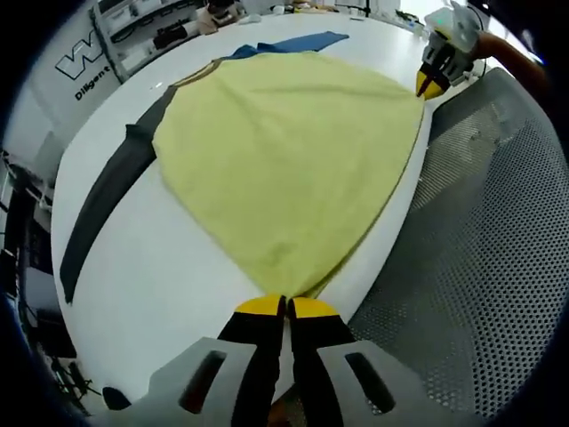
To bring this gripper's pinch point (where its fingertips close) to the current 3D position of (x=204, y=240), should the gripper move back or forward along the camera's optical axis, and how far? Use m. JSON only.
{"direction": "forward", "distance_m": 0.021}

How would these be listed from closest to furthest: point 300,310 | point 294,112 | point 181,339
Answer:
1. point 300,310
2. point 181,339
3. point 294,112

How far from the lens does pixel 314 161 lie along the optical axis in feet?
0.551

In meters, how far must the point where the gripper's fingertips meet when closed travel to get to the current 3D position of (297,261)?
0.020

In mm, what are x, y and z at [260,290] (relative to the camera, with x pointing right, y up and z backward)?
(-20, -55, -128)

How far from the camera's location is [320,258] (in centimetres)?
13.1

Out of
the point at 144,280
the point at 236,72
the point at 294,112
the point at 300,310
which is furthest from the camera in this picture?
the point at 236,72

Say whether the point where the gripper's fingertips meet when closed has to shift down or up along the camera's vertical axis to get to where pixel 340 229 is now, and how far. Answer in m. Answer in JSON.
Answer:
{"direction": "up", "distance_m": 0.039}

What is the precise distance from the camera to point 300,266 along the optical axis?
13.0 centimetres

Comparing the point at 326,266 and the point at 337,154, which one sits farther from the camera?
the point at 337,154

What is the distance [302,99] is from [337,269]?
20.3 centimetres

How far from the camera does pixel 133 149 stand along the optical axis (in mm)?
204

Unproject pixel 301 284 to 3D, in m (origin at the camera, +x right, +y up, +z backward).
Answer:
(0.009, -0.049, -0.124)

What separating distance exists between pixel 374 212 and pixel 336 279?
63mm

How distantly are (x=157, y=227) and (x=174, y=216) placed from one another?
0.023m

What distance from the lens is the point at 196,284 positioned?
131 mm

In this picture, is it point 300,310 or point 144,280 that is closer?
point 300,310

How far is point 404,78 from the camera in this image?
250mm

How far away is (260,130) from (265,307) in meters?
0.171

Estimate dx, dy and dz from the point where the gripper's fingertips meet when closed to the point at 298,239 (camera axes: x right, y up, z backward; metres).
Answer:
(0.010, 0.031, -0.014)

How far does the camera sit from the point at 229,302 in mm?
125

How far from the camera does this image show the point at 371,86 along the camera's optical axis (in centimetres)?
22.5

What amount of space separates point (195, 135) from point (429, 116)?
33.2 cm

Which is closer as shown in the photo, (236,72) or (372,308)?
(372,308)

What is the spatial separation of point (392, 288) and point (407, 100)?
276mm

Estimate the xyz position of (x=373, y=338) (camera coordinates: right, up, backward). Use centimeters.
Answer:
(6.1, -8.9, -10.3)

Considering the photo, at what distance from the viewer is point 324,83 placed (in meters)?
0.223
